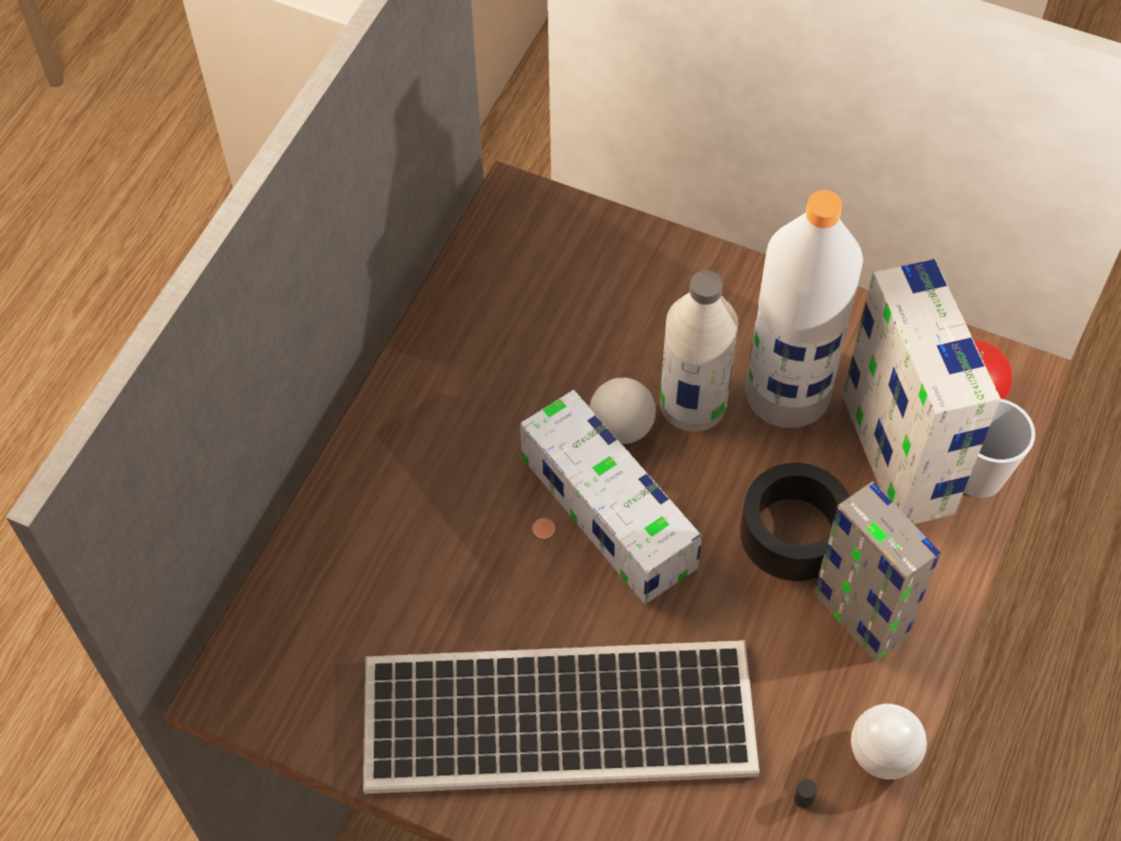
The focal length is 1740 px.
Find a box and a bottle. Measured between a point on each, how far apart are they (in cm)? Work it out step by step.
Box: pixel (918, 391), depth ≈ 155.4 cm
Bottle: pixel (698, 355), depth ≈ 165.0 cm
Difference across the image ≈ 19.3 cm
Depth difference = 165.0 − 155.4 = 9.6 cm
Straight-line distance = √(difference across the image² + depth difference²) = √(19.3² + 9.6²) = 21.6 cm
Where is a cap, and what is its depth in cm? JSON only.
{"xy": [805, 793], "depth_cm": 154.3}
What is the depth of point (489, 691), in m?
1.61
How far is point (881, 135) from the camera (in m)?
1.91
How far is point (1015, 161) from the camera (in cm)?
185.4
